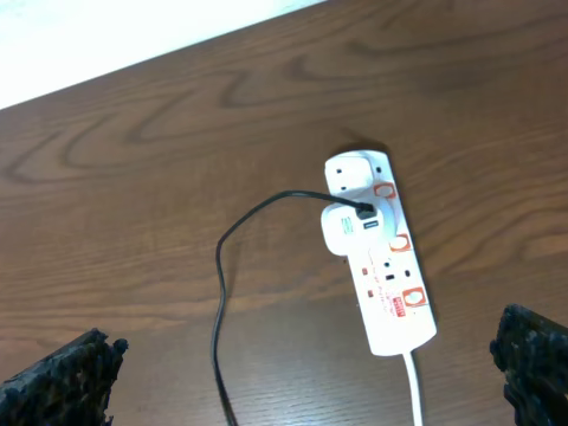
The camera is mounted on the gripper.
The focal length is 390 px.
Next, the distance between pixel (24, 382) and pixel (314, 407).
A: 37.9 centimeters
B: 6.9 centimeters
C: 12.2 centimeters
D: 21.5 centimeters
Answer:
A
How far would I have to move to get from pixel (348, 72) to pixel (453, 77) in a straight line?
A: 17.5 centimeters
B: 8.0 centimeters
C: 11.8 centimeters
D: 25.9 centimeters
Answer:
C
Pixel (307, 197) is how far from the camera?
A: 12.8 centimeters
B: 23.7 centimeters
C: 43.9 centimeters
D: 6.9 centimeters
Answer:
C
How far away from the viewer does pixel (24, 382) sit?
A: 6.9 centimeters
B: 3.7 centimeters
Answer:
A
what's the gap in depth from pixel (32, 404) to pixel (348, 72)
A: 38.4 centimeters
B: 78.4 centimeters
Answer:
A
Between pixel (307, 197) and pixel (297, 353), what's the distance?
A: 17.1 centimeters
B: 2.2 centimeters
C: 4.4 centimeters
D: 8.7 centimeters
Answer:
A
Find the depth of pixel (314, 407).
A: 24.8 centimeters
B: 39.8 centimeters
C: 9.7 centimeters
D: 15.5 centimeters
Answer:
B
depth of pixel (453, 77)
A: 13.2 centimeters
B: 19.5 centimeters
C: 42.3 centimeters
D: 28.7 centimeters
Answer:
C
